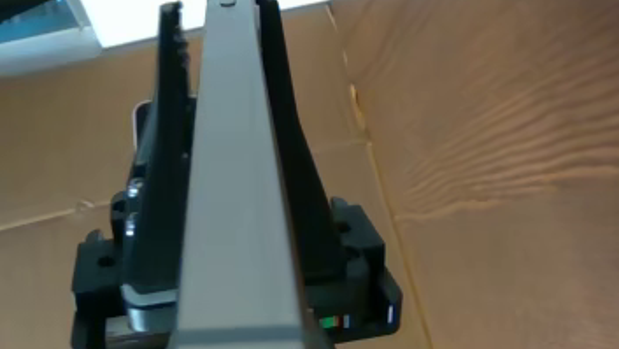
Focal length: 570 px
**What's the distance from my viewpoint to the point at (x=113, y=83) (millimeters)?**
763 millimeters

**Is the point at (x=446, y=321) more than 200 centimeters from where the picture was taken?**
nope

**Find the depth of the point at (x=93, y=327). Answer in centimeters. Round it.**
16 centimeters

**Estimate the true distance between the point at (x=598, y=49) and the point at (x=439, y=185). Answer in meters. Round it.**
0.29 meters

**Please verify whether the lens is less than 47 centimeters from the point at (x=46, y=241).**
nope

